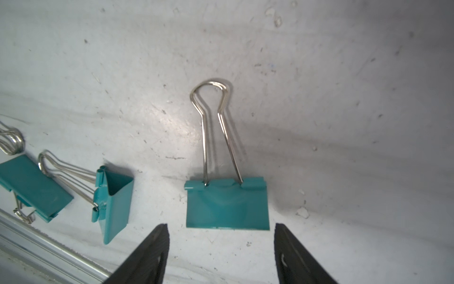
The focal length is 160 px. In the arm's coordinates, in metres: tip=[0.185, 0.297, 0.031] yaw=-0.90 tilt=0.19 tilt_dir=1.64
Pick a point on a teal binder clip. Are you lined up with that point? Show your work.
Teal binder clip: pixel (227, 203)
Going straight down, the gripper lands at: (222, 232)
Gap right in the picture ≈ 0.001 m
Gap up in the picture ≈ 0.014 m
Picture right, in the arm's axes = (cos(yaw), sin(yaw)) = (cos(-0.90), sin(-0.90)) = (0.622, -0.783)
Picture up, in the arm's axes = (-sin(yaw), cos(yaw)) = (0.783, 0.622)
Move = gap right · picture right + gap up · picture up = 0.001 · (0.622, -0.783) + 0.014 · (0.783, 0.622) = (0.012, 0.008) m
Goal = tip + move = (0.185, 0.297) + (0.012, 0.008) = (0.197, 0.305) m
Length of the move = √(0.012² + 0.008²) = 0.014 m
Lined up (within 0.02 m)? 0.014 < 0.02, so yes
